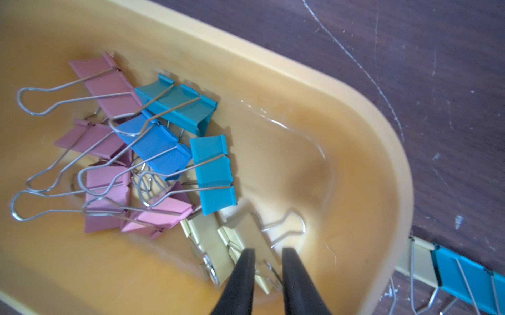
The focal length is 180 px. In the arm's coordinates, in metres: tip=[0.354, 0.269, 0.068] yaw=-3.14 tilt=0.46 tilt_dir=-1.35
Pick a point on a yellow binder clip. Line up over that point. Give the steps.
Yellow binder clip: at (245, 231)
Where the gripper would land: (266, 226)
Offset right in the image ≈ -0.015 m
Offset up in the image ≈ -0.002 m
Image right, in the arm's axes = (cos(yaw), sin(yaw)) = (cos(-3.14), sin(-3.14)) = (-1.000, -0.002)
Image up, in the arm's axes = (-sin(yaw), cos(yaw)) = (0.002, -1.000)
Move = offset right * image right + offset up * image up = -0.015 * (-1.000, -0.002) + (-0.002) * (0.002, -1.000) = (0.015, 0.002) m
Target = tip + move = (0.354, 0.269) + (0.015, 0.002) = (0.369, 0.271) m
Distance to move = sqrt(0.015^2 + 0.002^2) = 0.015 m
Lined up before moving (within 0.02 m)? 0.015 < 0.02, so yes
